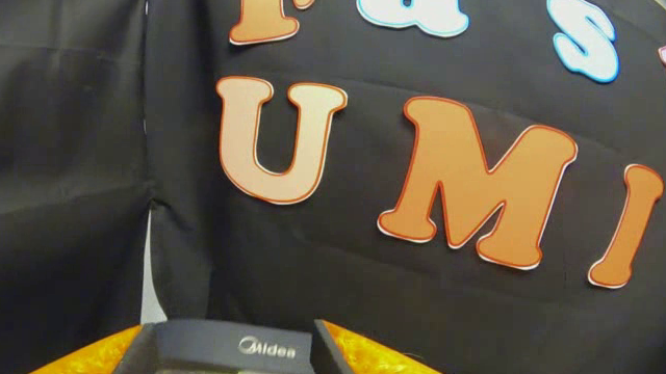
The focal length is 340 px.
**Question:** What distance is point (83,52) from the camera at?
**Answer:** 22.7 in, roughly.

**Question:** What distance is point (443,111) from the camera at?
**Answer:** 23.3 in, roughly.

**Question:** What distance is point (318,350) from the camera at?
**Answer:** 5.3 in, roughly.

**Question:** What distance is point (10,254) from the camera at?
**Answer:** 16.6 in, roughly.

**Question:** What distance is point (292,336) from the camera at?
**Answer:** 8.1 in, roughly.

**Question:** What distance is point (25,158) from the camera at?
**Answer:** 18.0 in, roughly.

